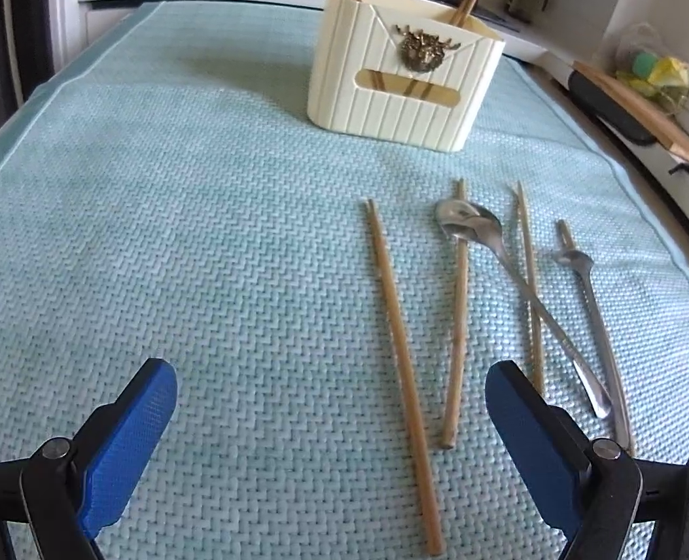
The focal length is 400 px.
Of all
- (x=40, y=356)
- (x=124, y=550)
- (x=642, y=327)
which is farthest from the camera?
(x=642, y=327)

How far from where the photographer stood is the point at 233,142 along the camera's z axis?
30.8 centimetres

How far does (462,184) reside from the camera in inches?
12.82

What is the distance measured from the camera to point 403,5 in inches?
13.95

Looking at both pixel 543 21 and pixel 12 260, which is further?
pixel 543 21

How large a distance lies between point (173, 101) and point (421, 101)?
0.232 metres

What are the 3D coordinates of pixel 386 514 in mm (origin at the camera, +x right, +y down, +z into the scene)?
(19, 104, 158)

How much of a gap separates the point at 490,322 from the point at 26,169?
0.358 meters

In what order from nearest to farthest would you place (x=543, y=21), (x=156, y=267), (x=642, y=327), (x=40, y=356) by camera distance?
(x=40, y=356) → (x=156, y=267) → (x=642, y=327) → (x=543, y=21)

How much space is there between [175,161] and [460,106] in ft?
0.819

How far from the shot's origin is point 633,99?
0.572 metres

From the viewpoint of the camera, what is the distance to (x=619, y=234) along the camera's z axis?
36.5 centimetres

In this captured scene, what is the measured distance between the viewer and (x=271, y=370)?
19.3 cm

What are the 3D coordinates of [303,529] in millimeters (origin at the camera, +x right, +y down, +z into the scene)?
(-16, 105, 146)

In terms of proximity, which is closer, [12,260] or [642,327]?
[12,260]

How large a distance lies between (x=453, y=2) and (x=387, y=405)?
97.3 cm

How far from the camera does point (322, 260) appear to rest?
248 mm

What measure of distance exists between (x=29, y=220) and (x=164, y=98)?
18.9cm

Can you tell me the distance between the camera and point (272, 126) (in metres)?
0.337

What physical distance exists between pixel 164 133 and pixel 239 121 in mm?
69

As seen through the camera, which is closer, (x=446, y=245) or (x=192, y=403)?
(x=192, y=403)

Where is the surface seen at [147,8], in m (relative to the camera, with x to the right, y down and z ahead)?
(-0.348, -0.478, 0.535)

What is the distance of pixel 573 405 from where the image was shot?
0.217 metres
